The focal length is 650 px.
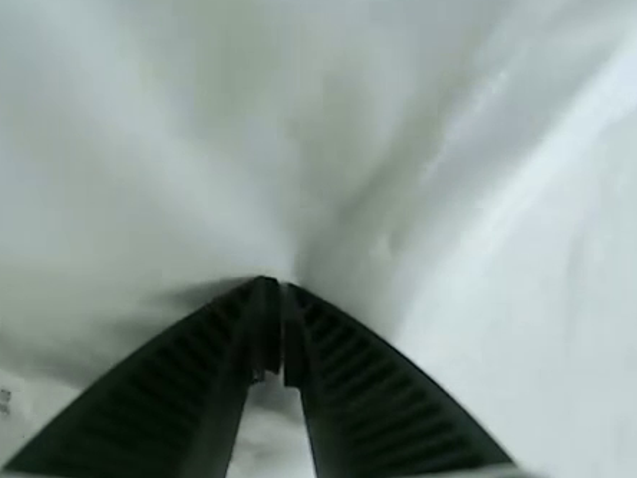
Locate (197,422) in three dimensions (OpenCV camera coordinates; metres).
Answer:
(-0.017, 0.026, 0.093)

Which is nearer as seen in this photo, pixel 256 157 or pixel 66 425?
pixel 66 425

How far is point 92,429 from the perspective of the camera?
0.300ft

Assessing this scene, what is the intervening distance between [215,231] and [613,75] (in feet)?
0.279

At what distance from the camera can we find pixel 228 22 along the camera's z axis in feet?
0.397

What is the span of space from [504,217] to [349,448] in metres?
0.064

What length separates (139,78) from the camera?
0.122 meters

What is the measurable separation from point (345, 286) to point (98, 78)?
6.3 cm

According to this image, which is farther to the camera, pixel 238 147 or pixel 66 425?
pixel 238 147

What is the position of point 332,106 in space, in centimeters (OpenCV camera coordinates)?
(0.3, -2.6, 12.6)

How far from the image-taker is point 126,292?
131 millimetres

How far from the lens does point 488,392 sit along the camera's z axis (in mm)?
141

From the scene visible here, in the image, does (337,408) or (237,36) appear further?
(237,36)

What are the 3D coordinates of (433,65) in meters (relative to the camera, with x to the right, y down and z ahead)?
(0.023, -0.034, 0.125)

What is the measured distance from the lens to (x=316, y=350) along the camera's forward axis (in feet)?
0.361

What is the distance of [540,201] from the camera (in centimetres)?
13.3

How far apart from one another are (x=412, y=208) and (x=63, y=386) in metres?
0.080

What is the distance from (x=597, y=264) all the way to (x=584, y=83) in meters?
0.037

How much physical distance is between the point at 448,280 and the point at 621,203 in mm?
39

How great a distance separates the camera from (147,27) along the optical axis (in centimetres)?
12.0

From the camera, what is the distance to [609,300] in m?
0.138
